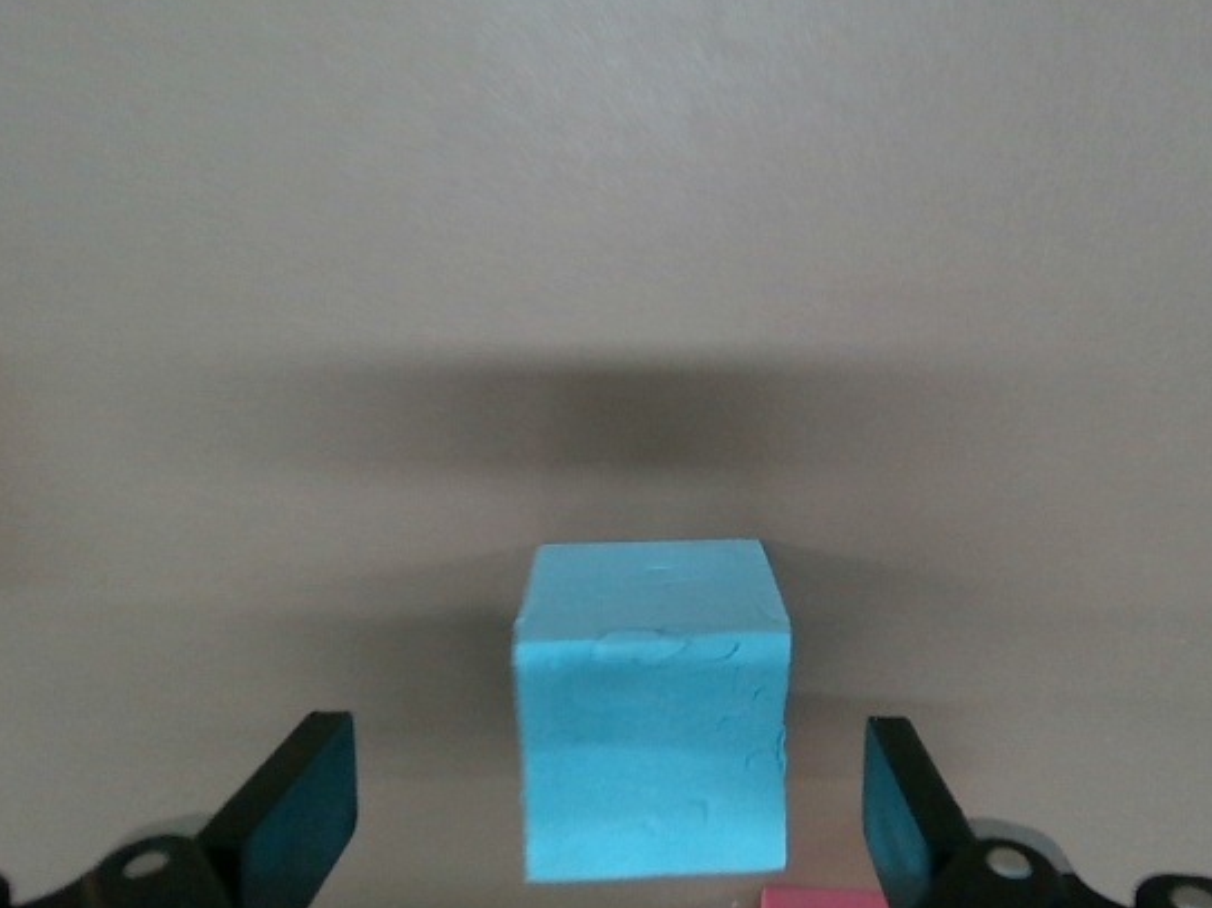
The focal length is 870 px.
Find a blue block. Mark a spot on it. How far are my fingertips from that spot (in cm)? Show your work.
Where the fingertips would meet: at (613, 735), depth ≈ 16.4 cm
Blue block: at (648, 645), depth ≈ 18.2 cm
Forward = object depth - fingertip depth = 18.2 - 16.4 = 1.8 cm
Right of the fingertips ≈ 0.6 cm
Down from the fingertips ≈ -1.2 cm
Total distance = √(forward² + right² + down²) = √(1.8² + 0.6² + (-1.2)²) = 2.2 cm
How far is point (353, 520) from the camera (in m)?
0.236
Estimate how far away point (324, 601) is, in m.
0.241
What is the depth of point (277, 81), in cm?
21.2
